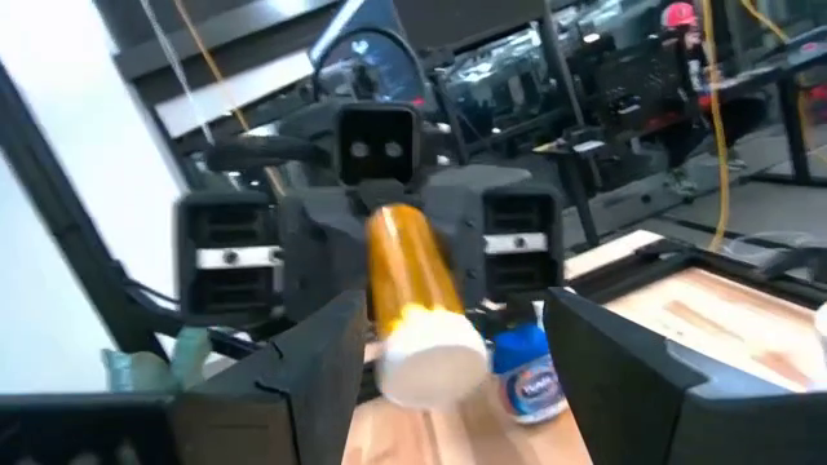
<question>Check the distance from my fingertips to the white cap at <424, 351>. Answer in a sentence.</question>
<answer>I estimate 0.7 inches.</answer>
